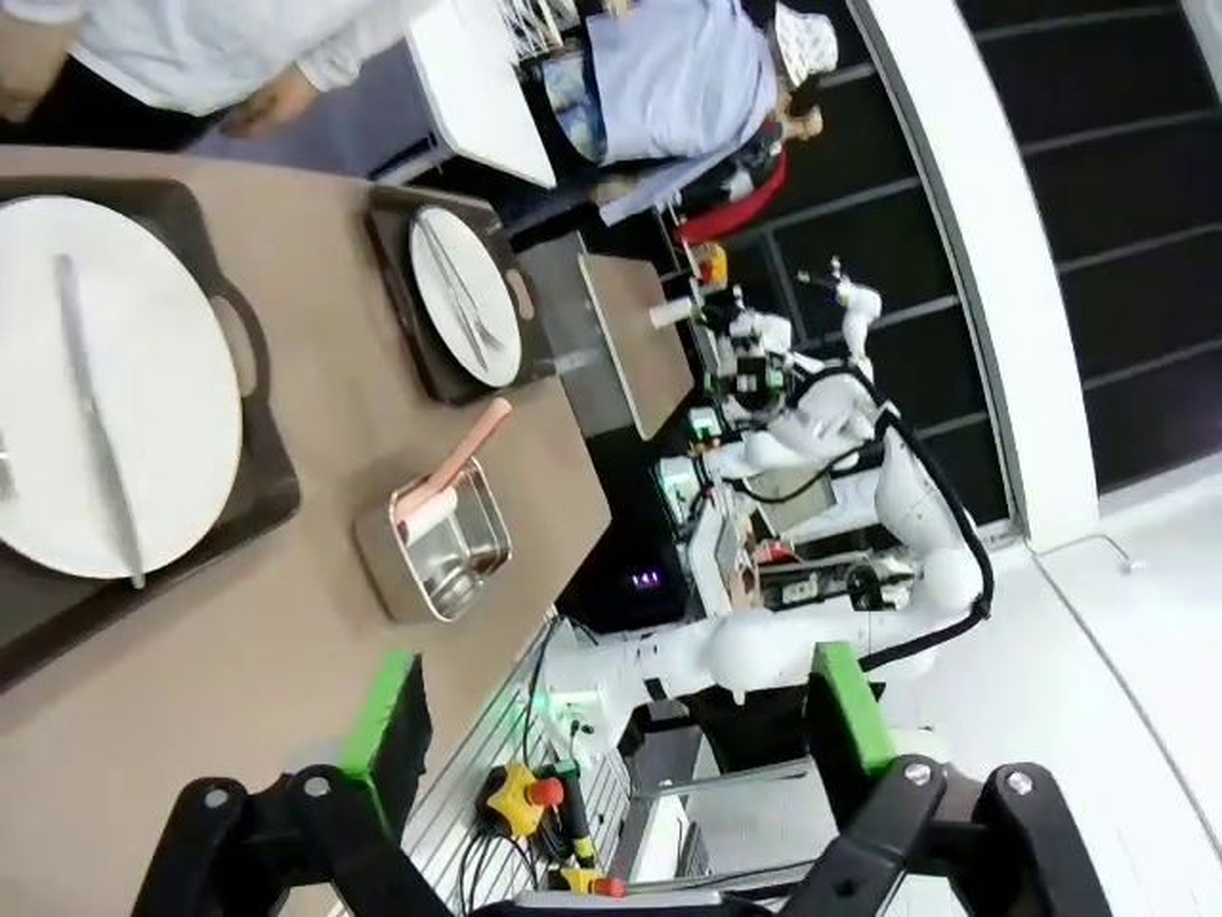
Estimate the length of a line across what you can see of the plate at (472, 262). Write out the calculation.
Real span: about 26.1 cm
Opposite edges: (422, 209), (510, 383)
Span in the image = sqrt((510 - 422)^2 + (383 - 209)^2) = 195 px
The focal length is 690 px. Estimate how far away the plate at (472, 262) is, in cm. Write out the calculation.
Distance from the camera = focal length * real span / span in the image = 690 * 26.1 / 195 = 92.4 cm
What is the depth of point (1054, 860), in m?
0.07
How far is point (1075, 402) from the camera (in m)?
3.58
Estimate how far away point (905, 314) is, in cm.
398.2
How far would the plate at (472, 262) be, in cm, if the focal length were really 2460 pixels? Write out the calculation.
Distance from the camera = focal length * real span / span in the image = 2460 * 26.1 / 195 = 329.3 cm
